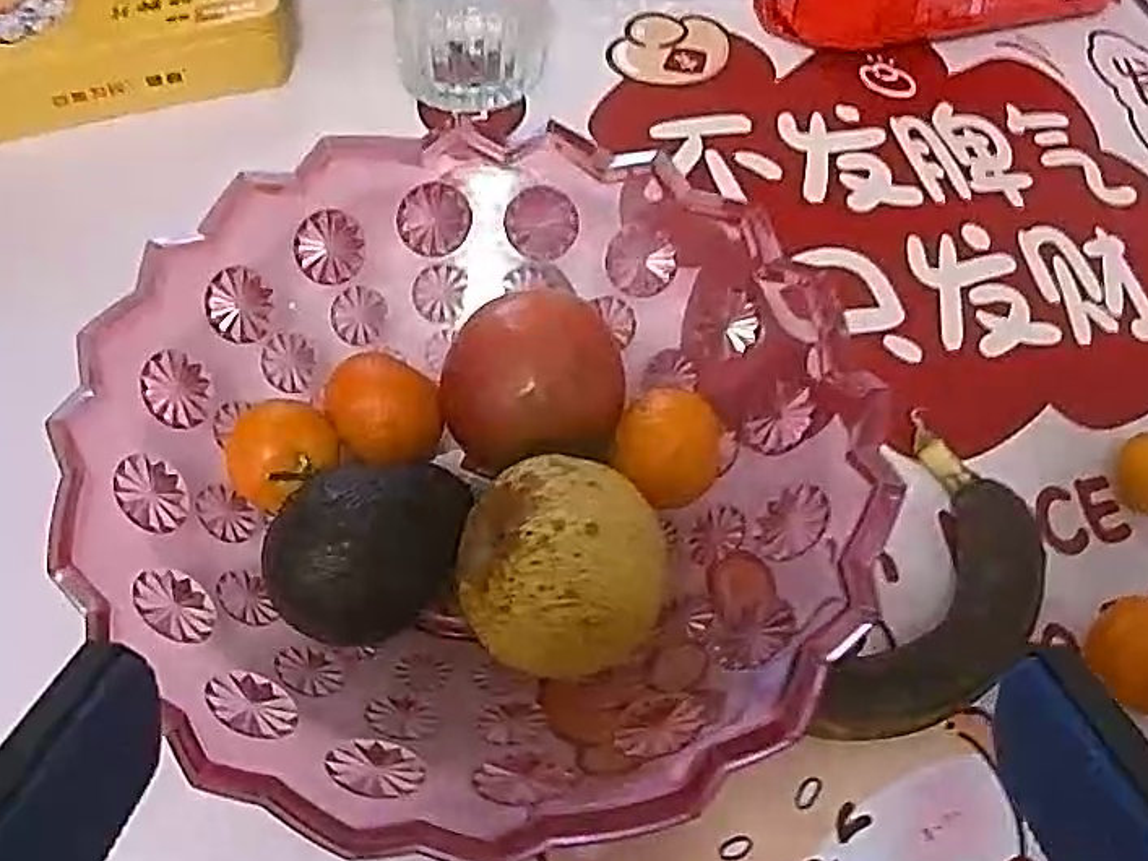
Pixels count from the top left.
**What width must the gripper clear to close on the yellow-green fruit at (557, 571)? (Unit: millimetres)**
64 mm

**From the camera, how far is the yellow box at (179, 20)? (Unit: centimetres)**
46.6 cm

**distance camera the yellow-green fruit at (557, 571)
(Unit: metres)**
0.287 m

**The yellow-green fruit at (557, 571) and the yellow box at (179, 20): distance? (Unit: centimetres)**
35.7 cm

